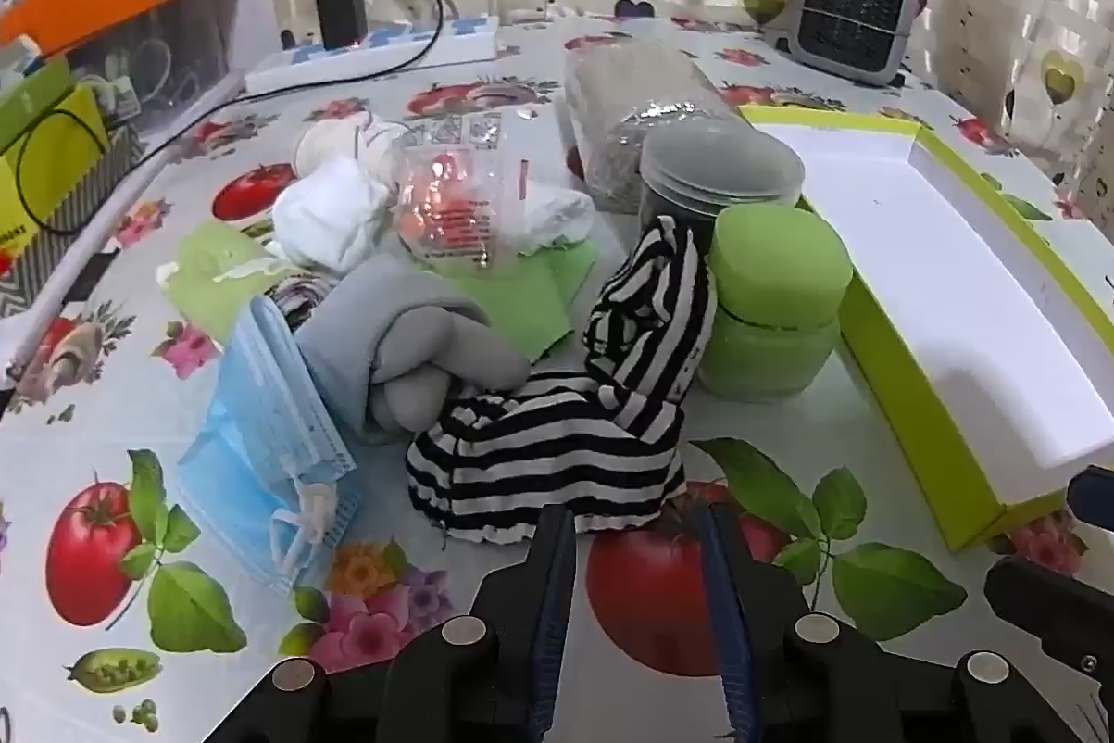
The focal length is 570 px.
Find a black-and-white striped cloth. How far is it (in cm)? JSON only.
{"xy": [590, 440], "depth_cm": 16.5}
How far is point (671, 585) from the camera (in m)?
0.17
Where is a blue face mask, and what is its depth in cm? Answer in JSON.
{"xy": [261, 478], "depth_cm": 13.4}
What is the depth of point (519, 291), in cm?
23.6
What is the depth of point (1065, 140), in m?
0.61
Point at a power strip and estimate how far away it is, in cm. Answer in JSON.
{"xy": [467, 39], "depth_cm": 43.7}
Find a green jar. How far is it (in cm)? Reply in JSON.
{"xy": [781, 269], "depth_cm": 17.8}
